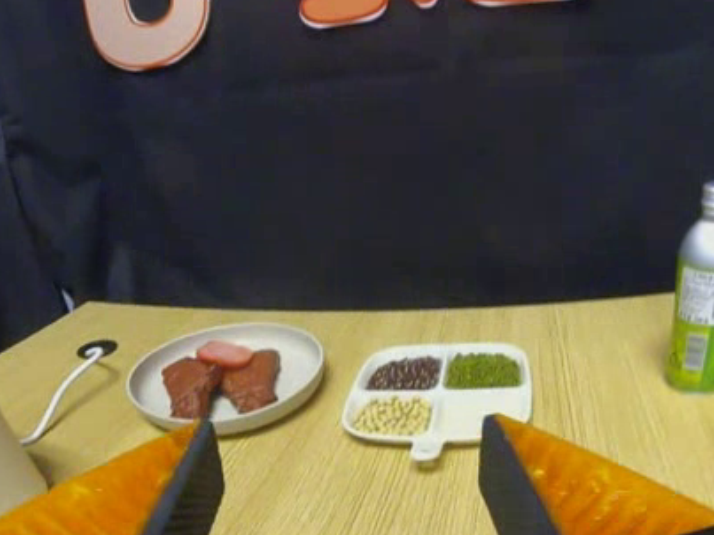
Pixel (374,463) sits 42 cm from the camera.
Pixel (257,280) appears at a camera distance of 91 cm.
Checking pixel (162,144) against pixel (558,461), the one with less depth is pixel (558,461).
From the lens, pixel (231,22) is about 74 cm away.
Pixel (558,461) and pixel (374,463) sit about 32 cm from each other.
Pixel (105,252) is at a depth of 107 cm.
